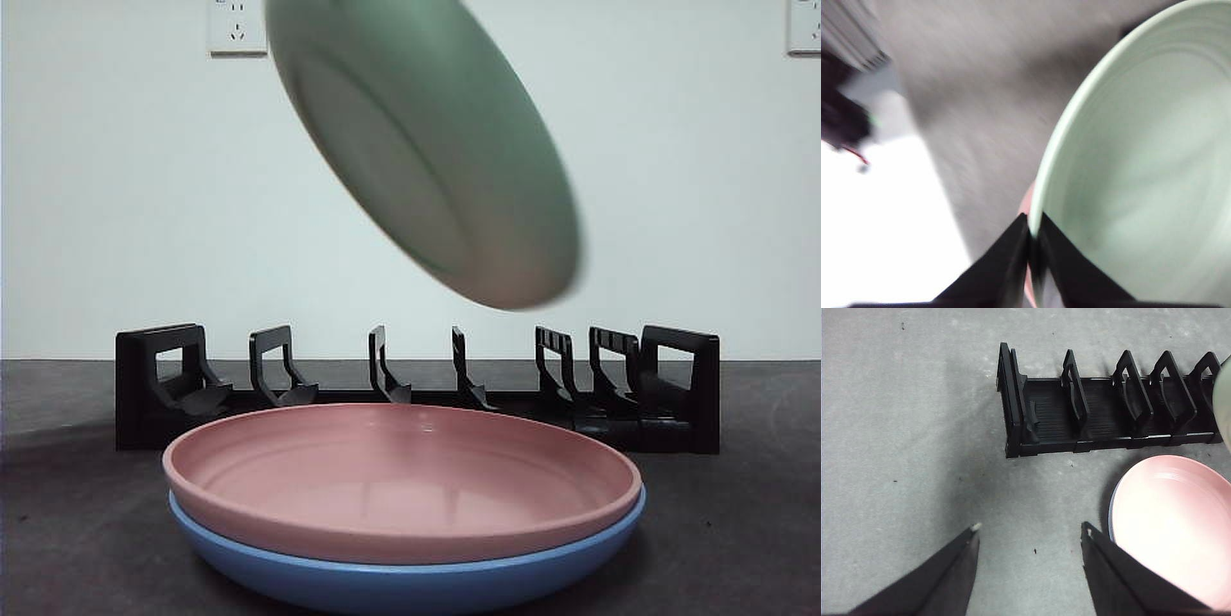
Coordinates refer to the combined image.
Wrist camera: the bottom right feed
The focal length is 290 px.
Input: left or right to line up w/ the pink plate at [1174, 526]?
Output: right
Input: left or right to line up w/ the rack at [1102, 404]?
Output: right
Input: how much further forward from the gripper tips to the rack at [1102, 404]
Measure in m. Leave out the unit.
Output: 0.321
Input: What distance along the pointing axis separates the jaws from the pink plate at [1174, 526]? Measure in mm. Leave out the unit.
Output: 213
